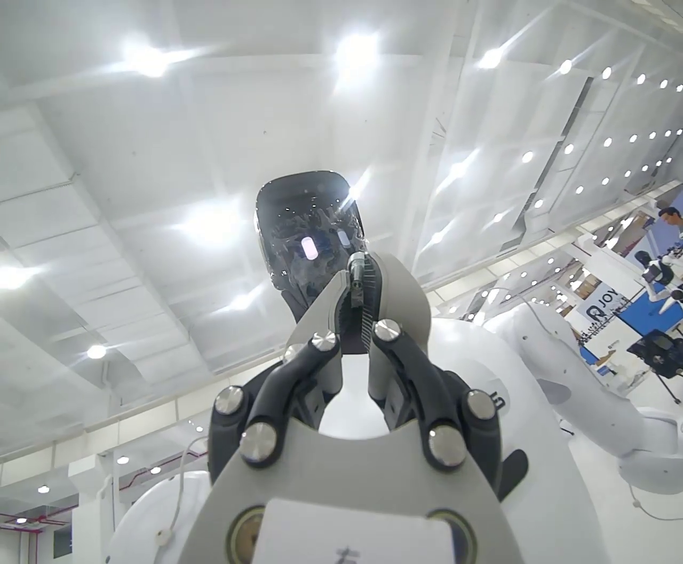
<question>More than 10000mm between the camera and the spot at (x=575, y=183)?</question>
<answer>no</answer>
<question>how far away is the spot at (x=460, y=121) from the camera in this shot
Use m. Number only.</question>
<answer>4.327</answer>
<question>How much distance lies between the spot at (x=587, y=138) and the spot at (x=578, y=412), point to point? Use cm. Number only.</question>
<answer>680.0</answer>
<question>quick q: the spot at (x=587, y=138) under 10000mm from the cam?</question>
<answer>yes</answer>
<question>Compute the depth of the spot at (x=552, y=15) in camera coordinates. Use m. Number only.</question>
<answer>3.436</answer>
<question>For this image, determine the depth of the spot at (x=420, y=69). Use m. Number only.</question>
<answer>3.759</answer>
